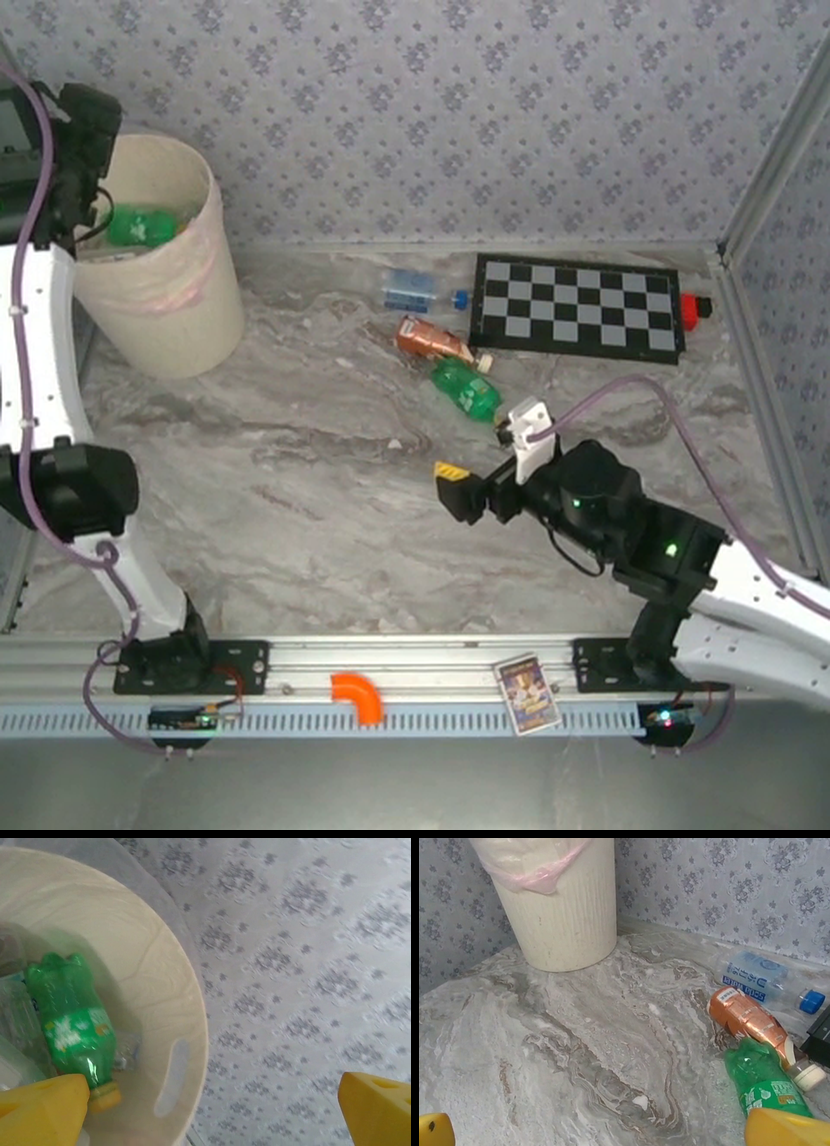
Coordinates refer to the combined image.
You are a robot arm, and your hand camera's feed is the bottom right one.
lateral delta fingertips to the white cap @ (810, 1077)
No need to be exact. 25 centimetres to the right
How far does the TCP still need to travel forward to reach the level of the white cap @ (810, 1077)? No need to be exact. approximately 21 centimetres
